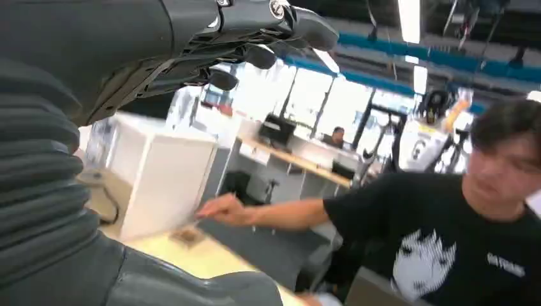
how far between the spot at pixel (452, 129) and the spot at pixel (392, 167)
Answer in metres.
About 0.51 m.
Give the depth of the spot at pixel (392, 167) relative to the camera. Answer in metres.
Maybe 2.25 m.
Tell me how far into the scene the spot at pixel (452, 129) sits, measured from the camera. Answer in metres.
That's 2.06 m.
